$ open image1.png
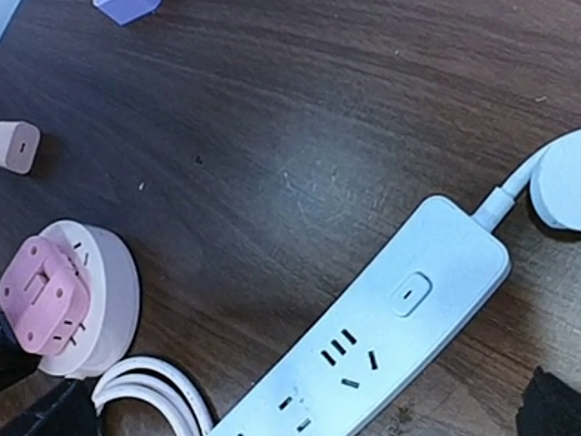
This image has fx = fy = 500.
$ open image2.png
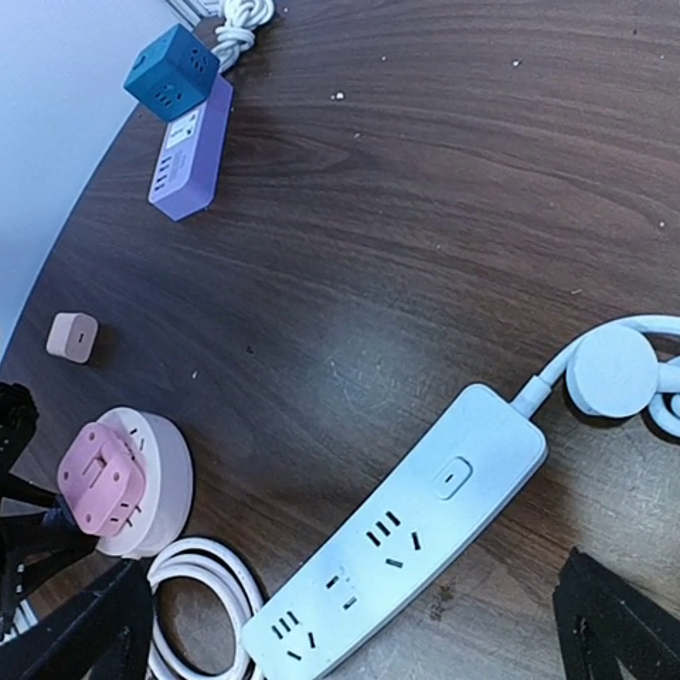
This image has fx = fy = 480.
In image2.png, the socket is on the left.
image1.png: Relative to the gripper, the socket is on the left.
